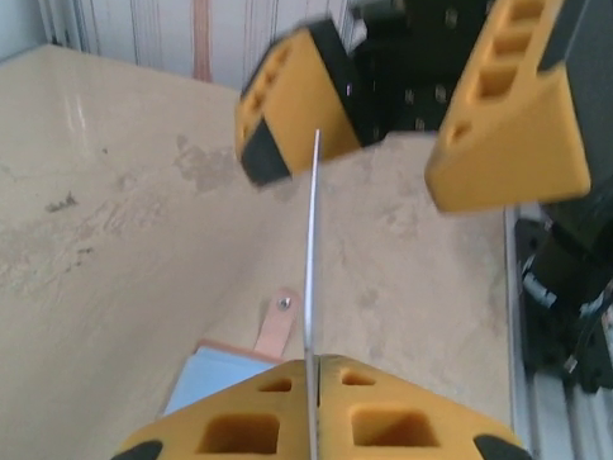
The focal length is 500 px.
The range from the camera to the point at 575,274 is 40.7 cm.
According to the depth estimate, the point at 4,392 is 33.9 cm from the camera.
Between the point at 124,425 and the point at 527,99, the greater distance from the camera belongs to the point at 124,425.
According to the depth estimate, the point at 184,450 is 6.4 cm from the camera.
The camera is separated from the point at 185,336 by 38.9 cm.
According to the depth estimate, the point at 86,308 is 39.8 cm from the camera.
